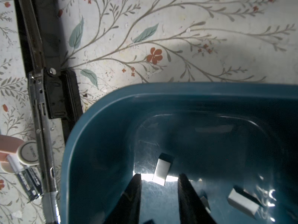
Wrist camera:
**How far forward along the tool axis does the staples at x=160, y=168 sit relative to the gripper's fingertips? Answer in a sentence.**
In the gripper's forward direction, the gap from the tips to the staples at x=160, y=168 measures 2.4 cm.

